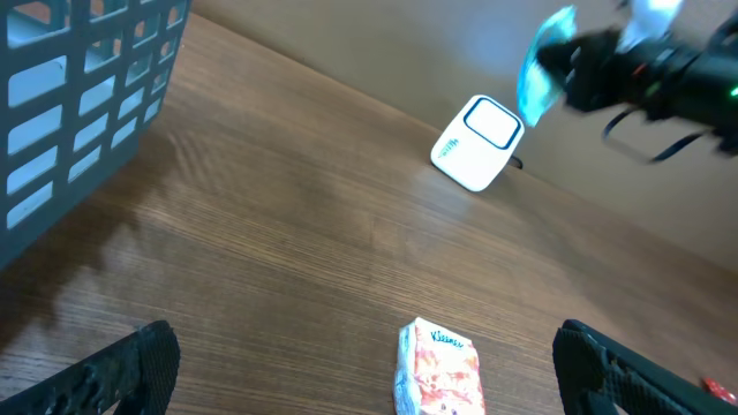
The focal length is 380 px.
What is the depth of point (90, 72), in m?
0.158
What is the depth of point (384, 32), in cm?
53.4
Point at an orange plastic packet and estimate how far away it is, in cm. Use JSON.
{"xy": [436, 376], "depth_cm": 23.8}
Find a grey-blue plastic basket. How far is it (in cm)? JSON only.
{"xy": [88, 50], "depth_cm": 15.1}
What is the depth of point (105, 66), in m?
0.167
